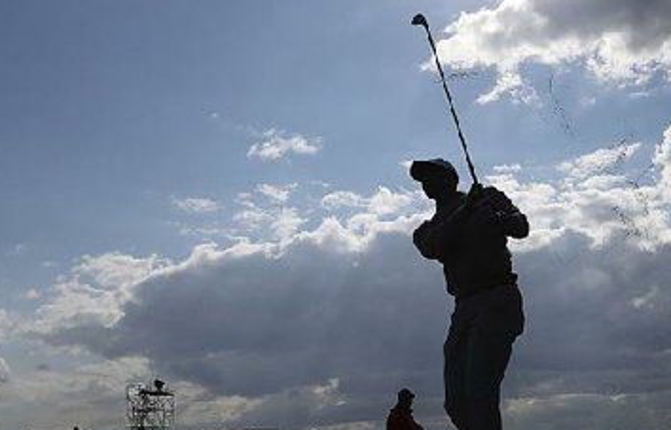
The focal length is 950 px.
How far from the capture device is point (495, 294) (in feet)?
21.4

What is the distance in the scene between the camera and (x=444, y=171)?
7213mm

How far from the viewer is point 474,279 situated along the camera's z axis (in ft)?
21.6

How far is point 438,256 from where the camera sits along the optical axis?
6820mm

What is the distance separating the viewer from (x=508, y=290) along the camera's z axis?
6.56 m

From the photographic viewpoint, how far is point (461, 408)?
21.9 ft

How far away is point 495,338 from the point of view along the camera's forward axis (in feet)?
21.1

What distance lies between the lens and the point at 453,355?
6771 mm
